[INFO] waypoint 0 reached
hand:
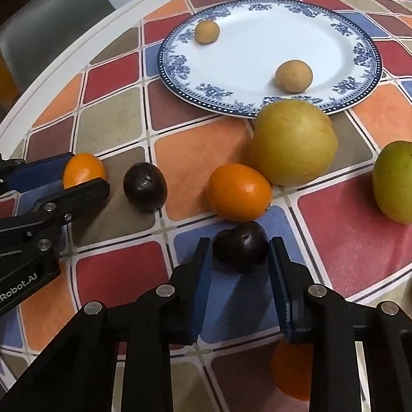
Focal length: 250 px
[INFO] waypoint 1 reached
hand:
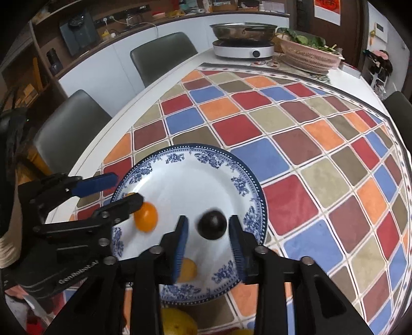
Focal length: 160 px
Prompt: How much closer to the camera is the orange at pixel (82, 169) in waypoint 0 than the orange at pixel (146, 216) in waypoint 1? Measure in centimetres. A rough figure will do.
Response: 4

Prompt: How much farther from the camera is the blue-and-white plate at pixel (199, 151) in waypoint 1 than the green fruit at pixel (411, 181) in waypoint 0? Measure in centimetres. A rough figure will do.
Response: 13

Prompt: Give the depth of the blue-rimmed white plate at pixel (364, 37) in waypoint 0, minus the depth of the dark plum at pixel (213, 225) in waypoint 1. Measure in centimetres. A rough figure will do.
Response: 10

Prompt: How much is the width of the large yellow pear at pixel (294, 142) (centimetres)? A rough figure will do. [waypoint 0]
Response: 5

